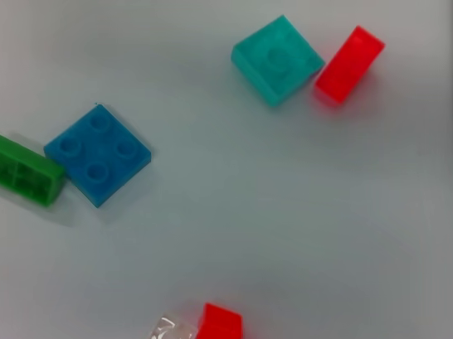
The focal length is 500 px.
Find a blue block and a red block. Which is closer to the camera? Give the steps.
Blue block: at (100, 155), depth ≈ 20.6 cm
Red block: at (362, 47), depth ≈ 22.9 cm
Compare the depths: 20.6 < 22.9
Closer to the camera: blue block
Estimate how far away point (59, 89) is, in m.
0.22
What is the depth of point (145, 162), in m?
0.21
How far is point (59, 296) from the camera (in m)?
0.20
